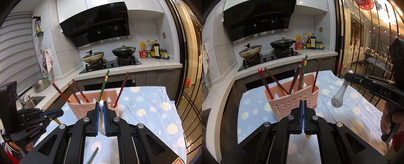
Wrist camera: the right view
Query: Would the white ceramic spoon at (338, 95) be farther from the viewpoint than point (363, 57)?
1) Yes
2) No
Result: 2
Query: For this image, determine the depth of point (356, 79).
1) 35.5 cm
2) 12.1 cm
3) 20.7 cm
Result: 2
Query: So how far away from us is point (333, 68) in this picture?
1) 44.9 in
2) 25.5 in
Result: 1
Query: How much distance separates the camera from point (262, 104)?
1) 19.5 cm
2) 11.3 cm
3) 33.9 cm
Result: 3
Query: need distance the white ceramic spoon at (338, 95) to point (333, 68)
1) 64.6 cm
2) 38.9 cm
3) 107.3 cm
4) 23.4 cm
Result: 3
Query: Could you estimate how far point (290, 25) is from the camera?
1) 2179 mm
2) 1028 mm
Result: 2
